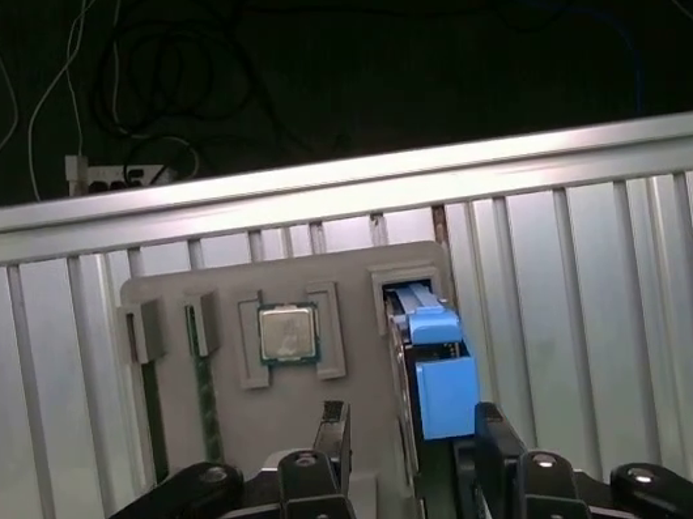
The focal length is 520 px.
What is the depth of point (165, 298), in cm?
32.5
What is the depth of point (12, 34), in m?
1.176
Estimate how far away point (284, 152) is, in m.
1.165
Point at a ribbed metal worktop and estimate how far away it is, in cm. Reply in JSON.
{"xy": [619, 296], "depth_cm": 33.6}
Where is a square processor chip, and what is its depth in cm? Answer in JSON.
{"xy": [288, 331], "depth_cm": 31.5}
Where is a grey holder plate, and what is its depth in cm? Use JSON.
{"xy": [356, 280], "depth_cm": 32.7}
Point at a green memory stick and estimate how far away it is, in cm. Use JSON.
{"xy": [207, 385], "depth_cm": 31.5}
